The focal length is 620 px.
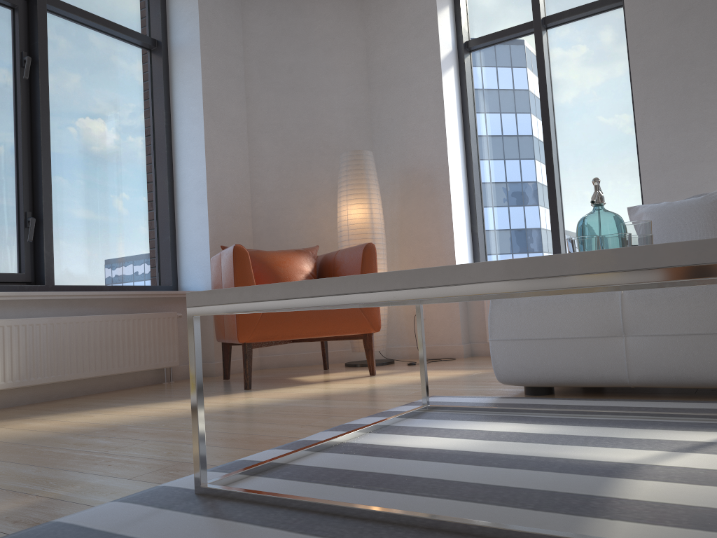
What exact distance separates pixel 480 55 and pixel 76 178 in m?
3.20

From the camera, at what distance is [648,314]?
219 cm

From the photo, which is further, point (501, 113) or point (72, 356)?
point (501, 113)

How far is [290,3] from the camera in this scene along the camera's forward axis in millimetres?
4965

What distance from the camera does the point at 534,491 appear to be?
1.20 m

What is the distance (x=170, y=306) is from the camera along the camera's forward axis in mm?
4218

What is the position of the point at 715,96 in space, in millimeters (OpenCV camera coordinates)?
(2130, -1030, 3707)

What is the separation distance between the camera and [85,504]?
4.44 ft

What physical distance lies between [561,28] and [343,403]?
3512 millimetres

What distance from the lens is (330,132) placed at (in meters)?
4.95

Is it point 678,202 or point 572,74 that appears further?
point 572,74

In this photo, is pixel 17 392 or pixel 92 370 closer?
pixel 17 392

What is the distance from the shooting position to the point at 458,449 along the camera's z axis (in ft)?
5.21

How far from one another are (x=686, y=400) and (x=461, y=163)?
118 inches

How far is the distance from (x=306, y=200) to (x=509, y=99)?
1781 mm

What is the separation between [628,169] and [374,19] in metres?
2.30

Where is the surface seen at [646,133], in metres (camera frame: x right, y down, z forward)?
(1.81, -0.85, 3.91)

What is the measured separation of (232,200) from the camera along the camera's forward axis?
4606 millimetres

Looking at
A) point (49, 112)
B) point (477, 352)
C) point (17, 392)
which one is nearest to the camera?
point (17, 392)

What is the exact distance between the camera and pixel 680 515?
1.02m

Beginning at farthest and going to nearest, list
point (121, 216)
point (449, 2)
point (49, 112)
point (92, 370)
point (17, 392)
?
point (449, 2), point (121, 216), point (49, 112), point (92, 370), point (17, 392)

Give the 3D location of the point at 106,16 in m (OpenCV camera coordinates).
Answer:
(-1.78, -1.78, 4.37)

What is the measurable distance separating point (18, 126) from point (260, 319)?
6.36 ft
